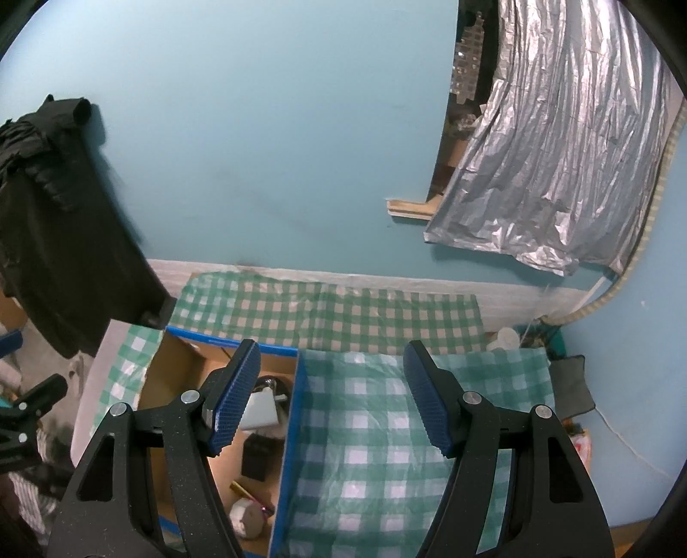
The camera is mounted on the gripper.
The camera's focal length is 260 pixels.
Let me know whether the spot at pixel (236,280) is farther from the camera than 20 inches.
yes
Work out how far the spot at pixel (224,334) is from the spot at pixel (437,287). Roughly is fine. Reply in plain English.
My estimate is 31 inches.
From the spot at pixel (236,280), how far is the spot at pixel (410,200)? Roughly is fine. Reply in plain English.
Estimated: 27 inches.
